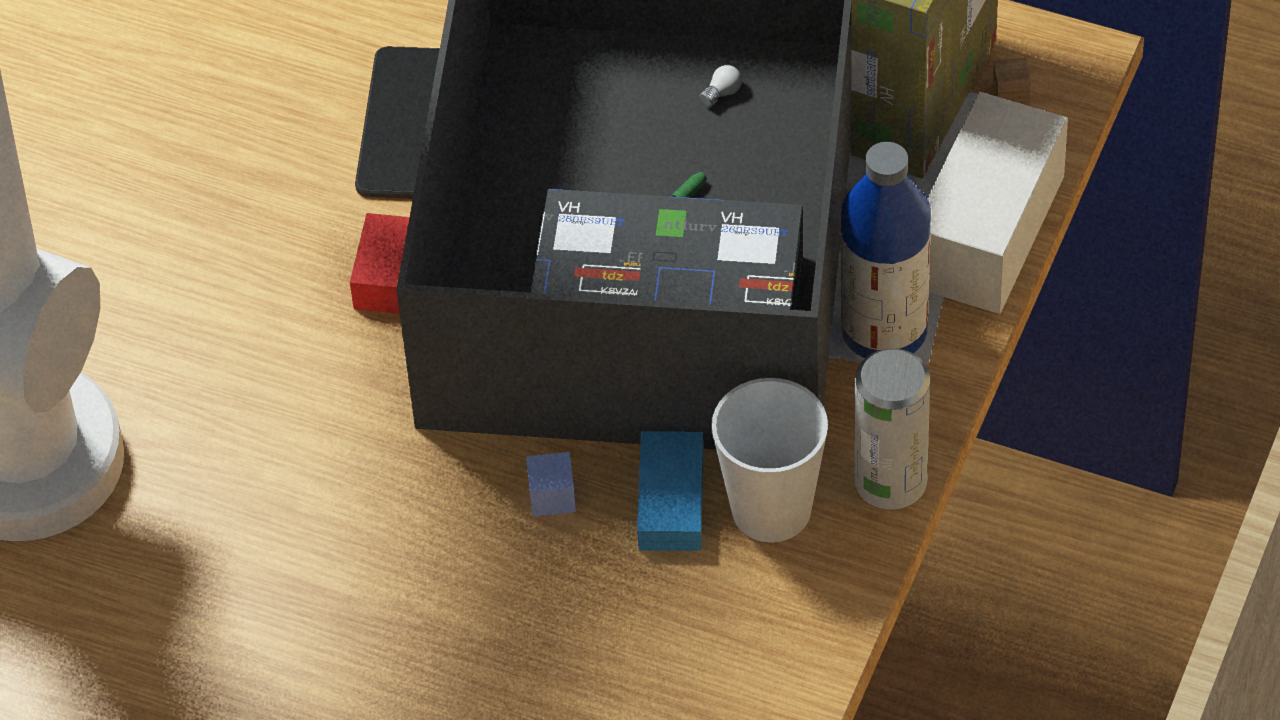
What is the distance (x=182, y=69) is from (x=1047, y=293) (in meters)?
1.030

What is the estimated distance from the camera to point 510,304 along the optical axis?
3090 mm

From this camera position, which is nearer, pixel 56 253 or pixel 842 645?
pixel 842 645

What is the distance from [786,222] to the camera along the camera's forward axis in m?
3.251

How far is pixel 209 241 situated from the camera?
10.957 feet

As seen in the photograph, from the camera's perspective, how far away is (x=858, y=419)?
3100 millimetres

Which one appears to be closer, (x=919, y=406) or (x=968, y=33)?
(x=919, y=406)

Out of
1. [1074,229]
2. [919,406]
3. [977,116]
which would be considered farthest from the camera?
[1074,229]

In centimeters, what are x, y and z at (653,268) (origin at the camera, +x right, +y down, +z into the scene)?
(1.0, -6.8, 322.6)

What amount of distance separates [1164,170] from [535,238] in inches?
32.10

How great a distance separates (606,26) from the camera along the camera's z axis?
344.4 centimetres

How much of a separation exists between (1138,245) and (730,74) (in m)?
0.752

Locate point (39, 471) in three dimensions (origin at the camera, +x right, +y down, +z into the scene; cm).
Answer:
(-43.6, 8.1, 316.3)

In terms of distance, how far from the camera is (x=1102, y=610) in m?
4.235

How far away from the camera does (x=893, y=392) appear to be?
10.060ft

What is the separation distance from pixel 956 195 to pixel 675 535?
343 millimetres

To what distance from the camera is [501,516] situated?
317.8 cm
